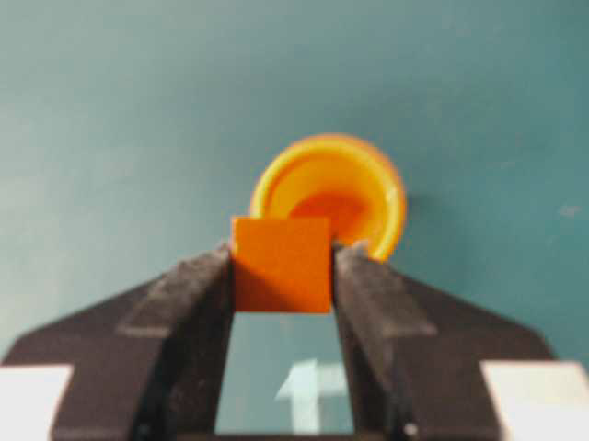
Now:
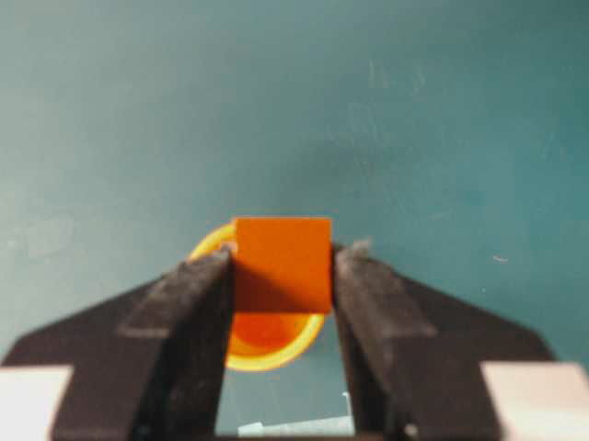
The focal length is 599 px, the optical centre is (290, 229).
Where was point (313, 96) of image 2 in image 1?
[383, 37]
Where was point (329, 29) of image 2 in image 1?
out of view
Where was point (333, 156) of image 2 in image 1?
[400, 97]
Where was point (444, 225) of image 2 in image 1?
[511, 172]
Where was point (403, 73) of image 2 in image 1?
[476, 20]
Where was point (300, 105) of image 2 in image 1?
[370, 45]
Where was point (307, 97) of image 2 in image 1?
[378, 38]
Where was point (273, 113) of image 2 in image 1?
[342, 52]
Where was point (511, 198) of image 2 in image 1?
[581, 149]
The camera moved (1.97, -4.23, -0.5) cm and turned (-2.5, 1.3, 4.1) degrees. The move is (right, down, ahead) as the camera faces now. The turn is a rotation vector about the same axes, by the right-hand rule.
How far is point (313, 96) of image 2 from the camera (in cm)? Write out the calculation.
Match in image 1: (383, 37)
Lens distortion: small
Without the rotation = (383, 37) rotated by (2.5, -1.3, -4.1) degrees = (355, 3)
Parallax in y = 3 - 96 = -93 px
Pixels from centre = 3 - 229 = -226 px
Depth = (focal length * move down - pixels from centre * move ahead) / parallax = (599 * (-4.23) - (-226) * (-0.5)) / (-93) = (-2533.77 - 113) / (-93) = -2646.77 / (-93) = 28.5 cm
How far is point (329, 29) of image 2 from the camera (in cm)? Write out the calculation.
Match in image 1: out of view, so can't triangulate
Depth by eye ~ 28.6 cm
